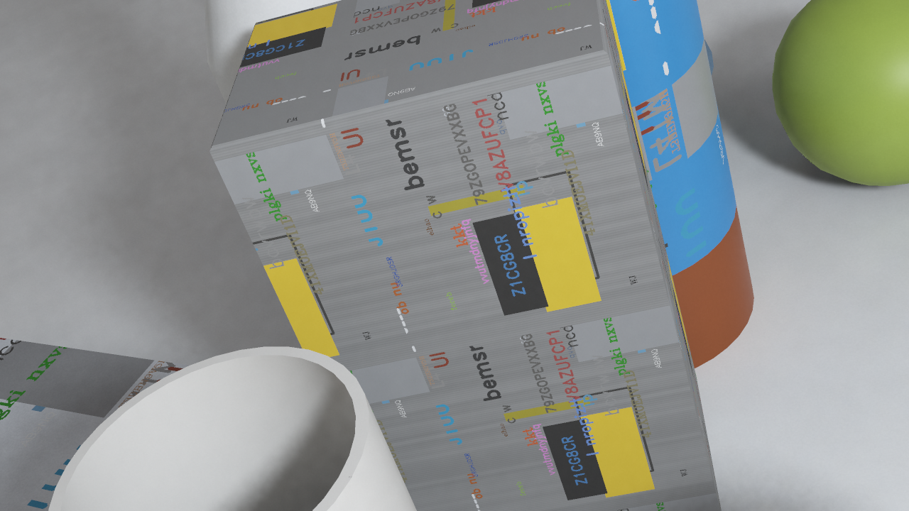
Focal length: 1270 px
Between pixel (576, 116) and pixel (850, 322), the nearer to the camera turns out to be pixel (576, 116).
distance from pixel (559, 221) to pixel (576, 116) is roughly 1.1 in
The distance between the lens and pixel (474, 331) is 12.7 in.
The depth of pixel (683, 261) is 15.6 in.
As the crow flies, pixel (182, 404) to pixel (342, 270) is 2.0 in.
